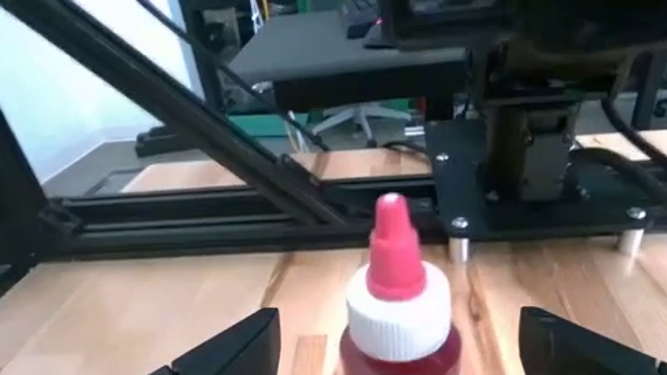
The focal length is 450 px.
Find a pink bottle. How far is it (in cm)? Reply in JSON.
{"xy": [400, 342], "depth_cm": 11.0}
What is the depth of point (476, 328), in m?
0.232
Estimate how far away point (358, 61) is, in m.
0.540
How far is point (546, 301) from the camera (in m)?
0.244
